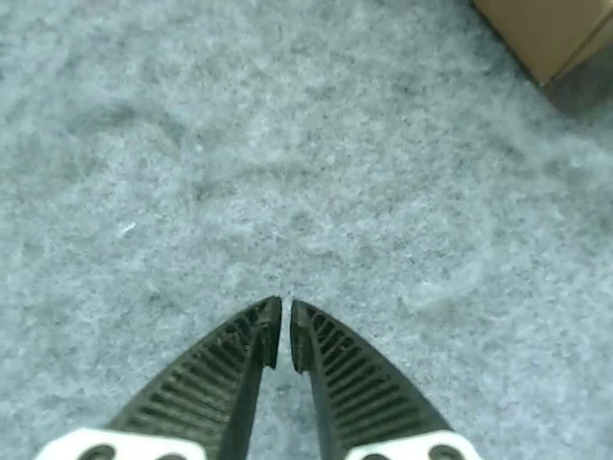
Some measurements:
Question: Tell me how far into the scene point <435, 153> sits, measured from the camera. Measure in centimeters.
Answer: 14.2 centimetres.

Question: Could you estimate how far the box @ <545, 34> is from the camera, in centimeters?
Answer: 12.6 centimetres.

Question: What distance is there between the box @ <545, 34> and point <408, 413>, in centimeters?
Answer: 11.2 centimetres.

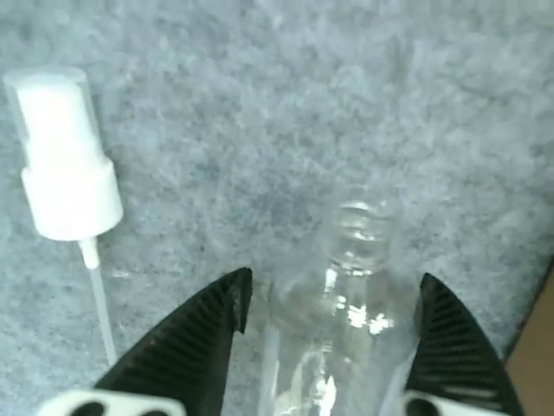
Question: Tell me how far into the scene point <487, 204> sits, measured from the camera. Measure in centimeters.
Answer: 11.3 centimetres.

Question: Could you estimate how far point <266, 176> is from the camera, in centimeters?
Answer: 11.4 centimetres.

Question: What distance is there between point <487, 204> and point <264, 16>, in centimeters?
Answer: 8.0 centimetres.

